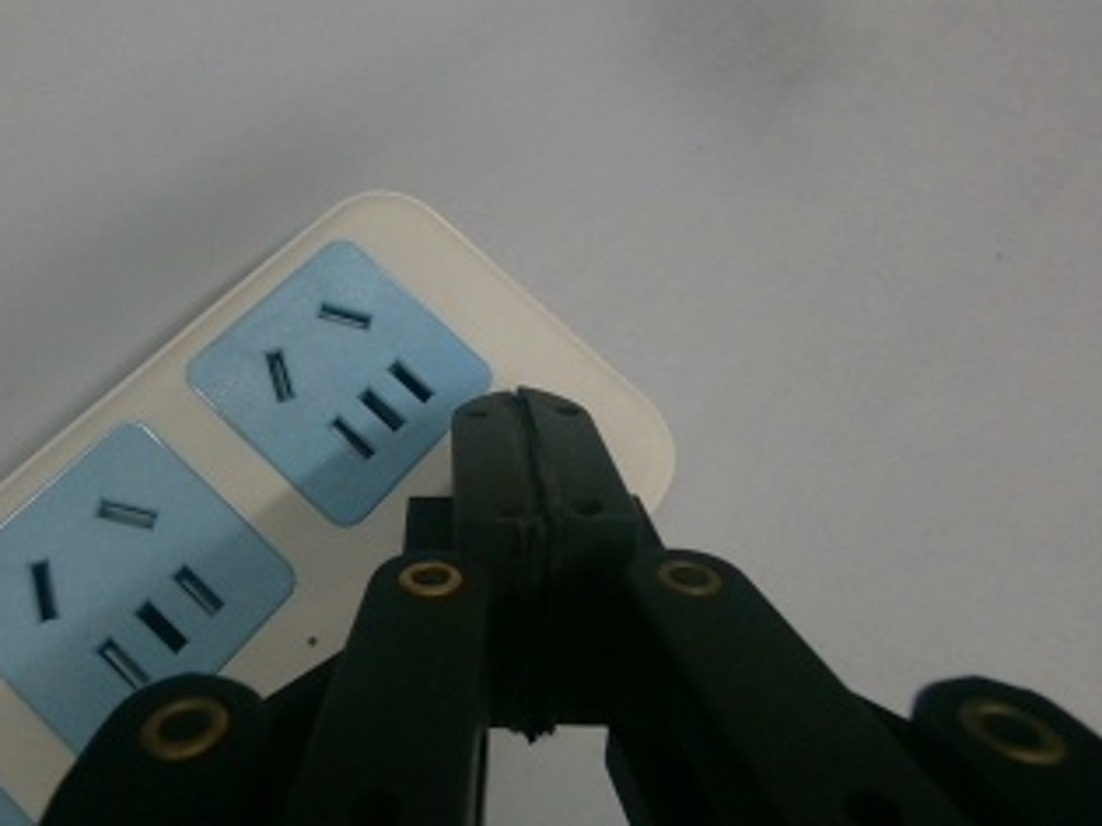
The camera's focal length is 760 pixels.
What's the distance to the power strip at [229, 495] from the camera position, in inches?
4 inches.

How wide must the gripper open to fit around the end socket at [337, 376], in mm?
33 millimeters.

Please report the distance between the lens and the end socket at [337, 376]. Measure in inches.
4 inches.

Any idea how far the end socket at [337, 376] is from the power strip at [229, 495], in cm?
2 centimeters.

